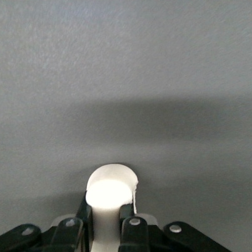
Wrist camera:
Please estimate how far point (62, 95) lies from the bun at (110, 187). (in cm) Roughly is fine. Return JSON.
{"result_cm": 7}

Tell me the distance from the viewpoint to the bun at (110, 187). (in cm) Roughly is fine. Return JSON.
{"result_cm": 14}

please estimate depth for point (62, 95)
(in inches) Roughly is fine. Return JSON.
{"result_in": 6}

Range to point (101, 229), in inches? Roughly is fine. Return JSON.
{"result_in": 6}

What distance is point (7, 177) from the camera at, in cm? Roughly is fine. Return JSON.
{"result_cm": 17}

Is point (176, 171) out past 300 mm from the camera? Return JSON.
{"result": false}

